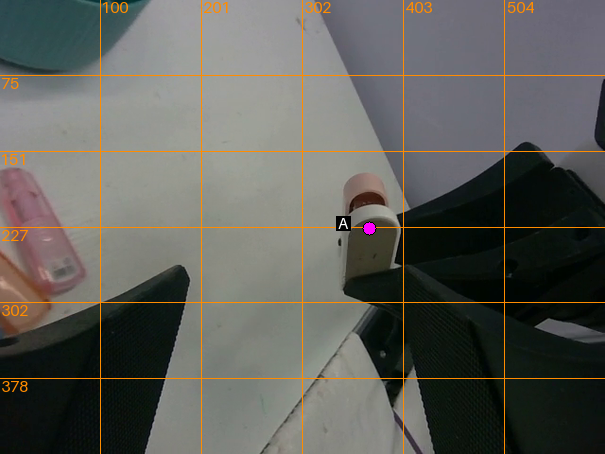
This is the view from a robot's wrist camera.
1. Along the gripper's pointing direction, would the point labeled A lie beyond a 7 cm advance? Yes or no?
No.
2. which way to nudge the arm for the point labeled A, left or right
Right.
